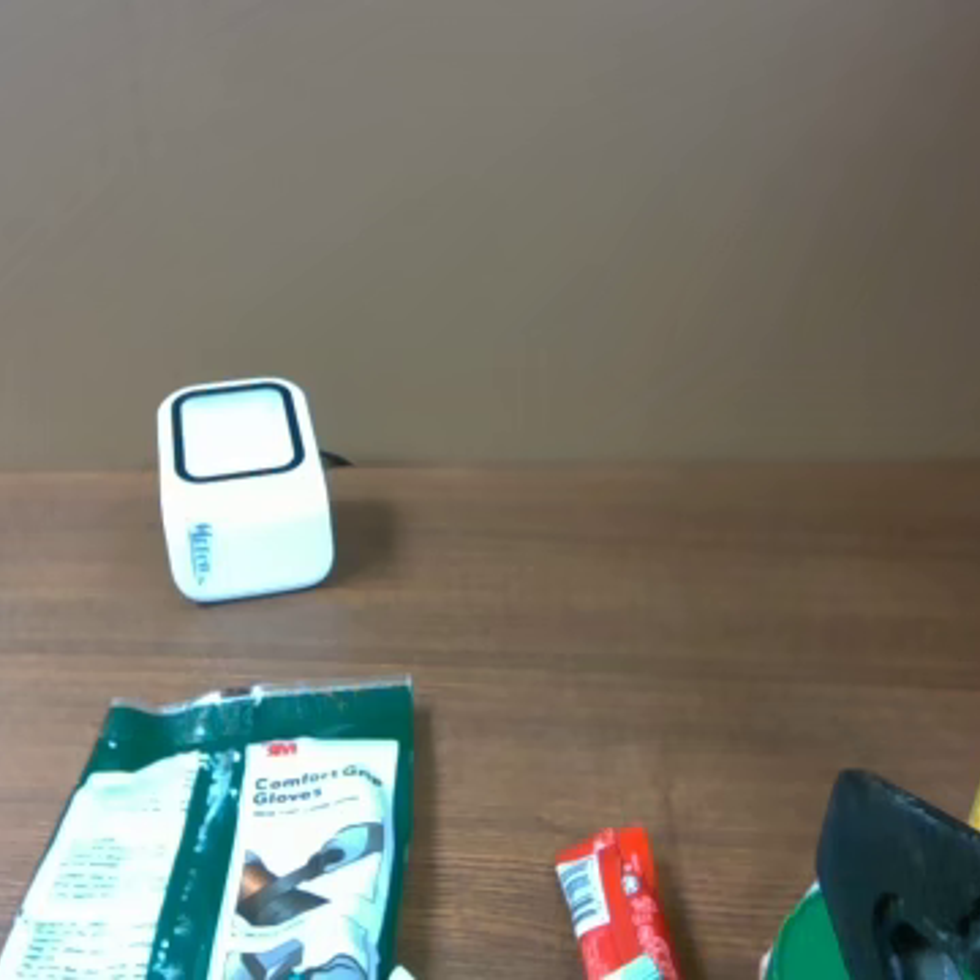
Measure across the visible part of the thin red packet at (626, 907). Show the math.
True size: about 2.7 cm
Edges: (573, 920), (658, 900)
Size in pixels = sqrt((658 - 573)^2 + (920 - 900)^2) = 87 px
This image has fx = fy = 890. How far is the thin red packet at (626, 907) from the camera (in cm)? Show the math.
Depth = focal length * true size / size in pixels = 890 * 2.7 / 87 = 27.6 cm
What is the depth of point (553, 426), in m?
0.619
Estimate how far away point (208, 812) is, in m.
0.324
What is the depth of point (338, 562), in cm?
51.6
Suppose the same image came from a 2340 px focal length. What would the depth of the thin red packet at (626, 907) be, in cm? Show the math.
Depth = focal length * true size / size in pixels = 2340 * 2.7 / 87 = 72.6 cm
